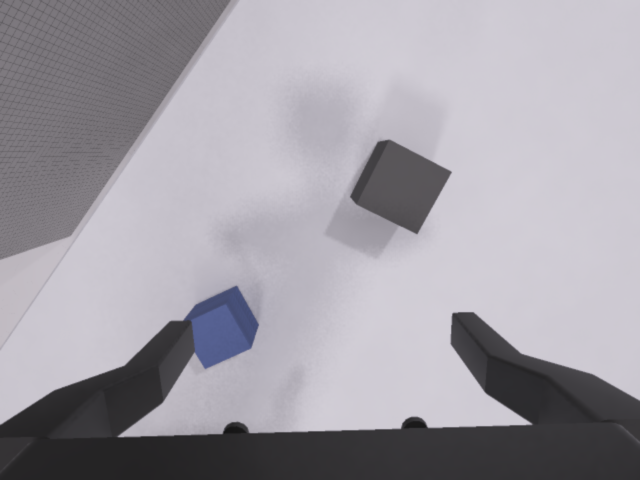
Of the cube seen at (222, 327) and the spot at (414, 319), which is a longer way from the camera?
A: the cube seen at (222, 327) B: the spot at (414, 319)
B: the spot at (414, 319)

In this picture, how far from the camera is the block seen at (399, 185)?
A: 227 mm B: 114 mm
A: 227 mm

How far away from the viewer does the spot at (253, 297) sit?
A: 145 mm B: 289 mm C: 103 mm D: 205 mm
B: 289 mm

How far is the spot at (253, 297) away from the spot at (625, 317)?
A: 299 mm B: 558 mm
A: 299 mm

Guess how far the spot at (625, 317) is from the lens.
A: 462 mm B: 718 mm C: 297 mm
C: 297 mm

